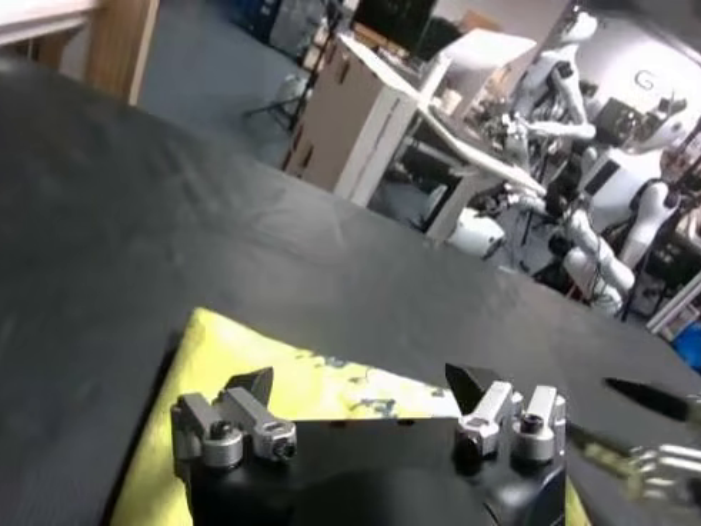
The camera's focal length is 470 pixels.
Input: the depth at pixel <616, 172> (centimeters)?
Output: 198.6
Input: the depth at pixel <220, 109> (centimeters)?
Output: 297.6
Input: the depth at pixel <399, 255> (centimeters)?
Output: 61.5
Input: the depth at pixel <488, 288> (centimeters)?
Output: 69.5
